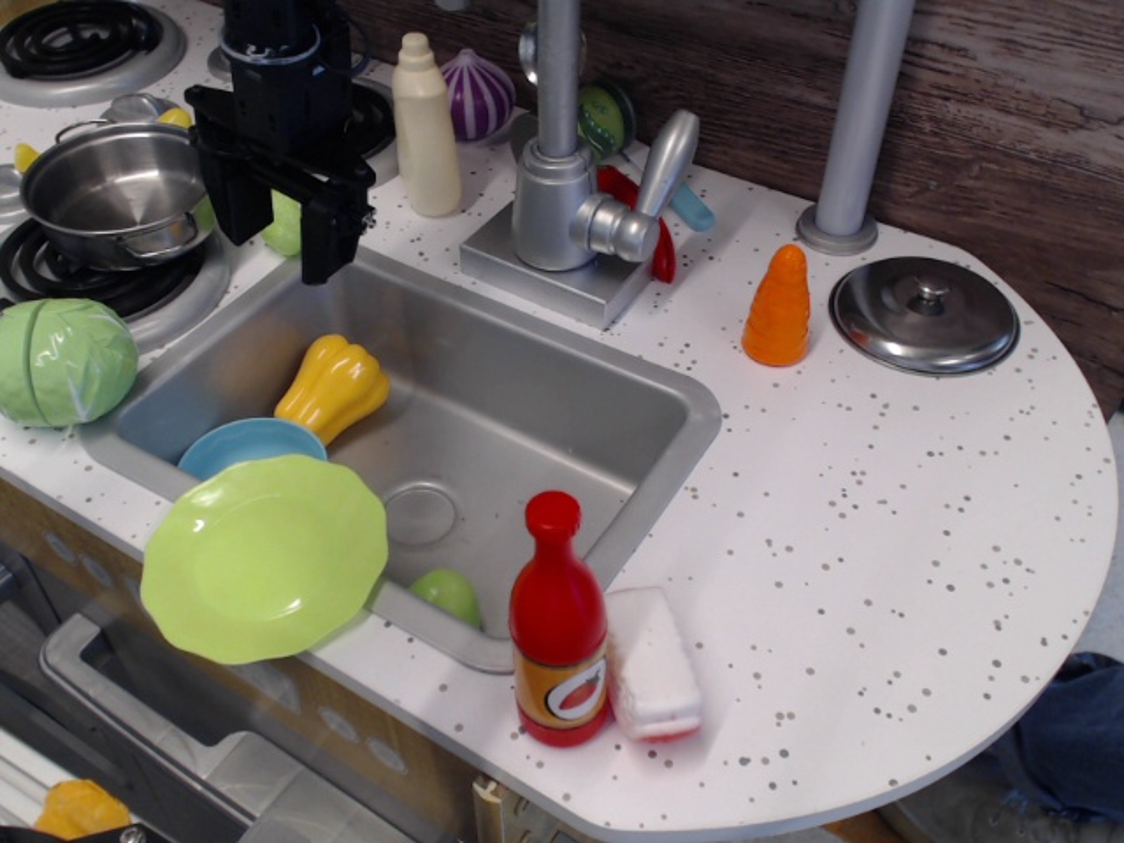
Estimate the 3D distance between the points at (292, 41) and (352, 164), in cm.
5.7
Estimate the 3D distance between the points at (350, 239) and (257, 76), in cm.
8.8
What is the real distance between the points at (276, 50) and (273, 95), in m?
0.019
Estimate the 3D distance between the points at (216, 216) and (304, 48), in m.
0.111
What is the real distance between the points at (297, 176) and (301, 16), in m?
0.076
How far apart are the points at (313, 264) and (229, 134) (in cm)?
7.0
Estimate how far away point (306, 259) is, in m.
0.490
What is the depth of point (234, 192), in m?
0.503
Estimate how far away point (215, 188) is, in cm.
49.5
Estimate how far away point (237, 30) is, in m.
0.424
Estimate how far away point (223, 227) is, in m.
0.512
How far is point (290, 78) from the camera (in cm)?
43.7
